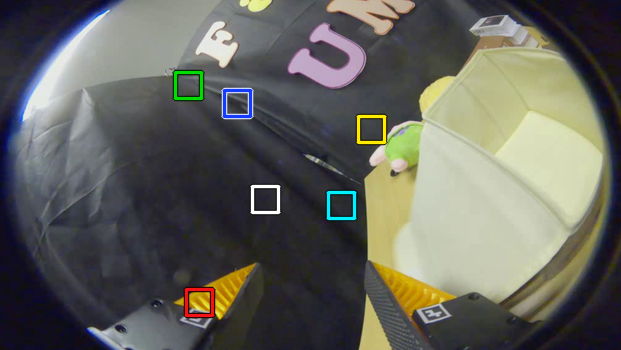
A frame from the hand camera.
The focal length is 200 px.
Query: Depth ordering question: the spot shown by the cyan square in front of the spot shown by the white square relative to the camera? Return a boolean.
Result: False
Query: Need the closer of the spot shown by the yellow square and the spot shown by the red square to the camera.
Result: The spot shown by the red square
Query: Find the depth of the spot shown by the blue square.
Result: 88.8 centimeters
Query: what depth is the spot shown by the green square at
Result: 78.5 centimeters
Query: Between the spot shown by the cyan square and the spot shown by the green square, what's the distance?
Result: 99.3 centimeters
